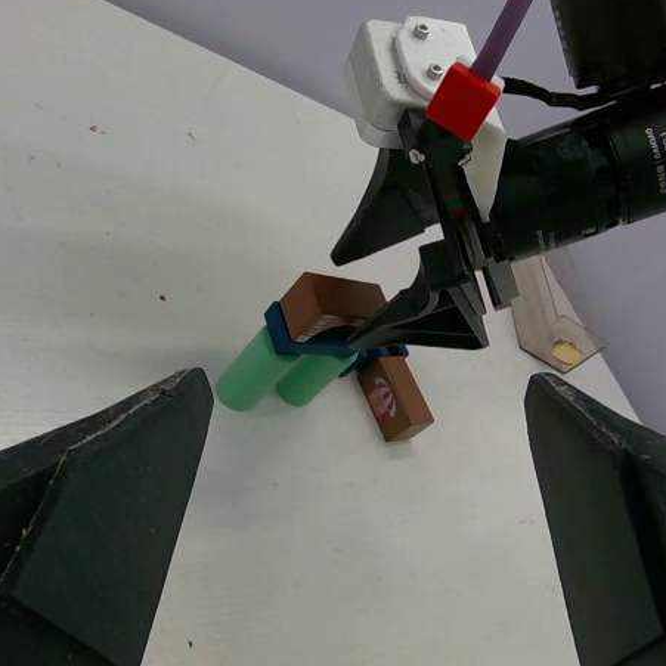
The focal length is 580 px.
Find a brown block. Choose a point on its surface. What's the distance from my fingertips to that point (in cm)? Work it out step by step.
Where the fingertips would meet: pixel (365, 384), depth ~ 14.9 cm
Brown block: pixel (389, 386), depth ~ 44.3 cm
Ahead = object depth - fingertip depth = 44.3 - 14.9 = 29.4 cm
Right of the fingertips ~ 0.8 cm
Down from the fingertips ~ 3.5 cm
Total distance = sqrt(ahead**2 + right**2 + down**2) = sqrt(29.4**2 + 0.8**2 + 3.5**2) = 29.6 cm
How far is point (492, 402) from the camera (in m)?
0.572
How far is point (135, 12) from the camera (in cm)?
58.7
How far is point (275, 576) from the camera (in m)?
0.324
